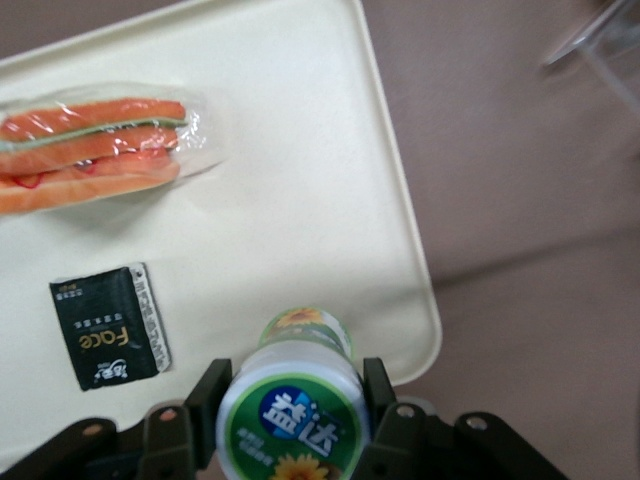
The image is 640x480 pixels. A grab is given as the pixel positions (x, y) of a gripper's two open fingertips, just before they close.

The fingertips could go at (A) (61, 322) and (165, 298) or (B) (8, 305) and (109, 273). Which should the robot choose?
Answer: A

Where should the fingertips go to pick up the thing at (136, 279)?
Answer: [[104, 261], [125, 386]]

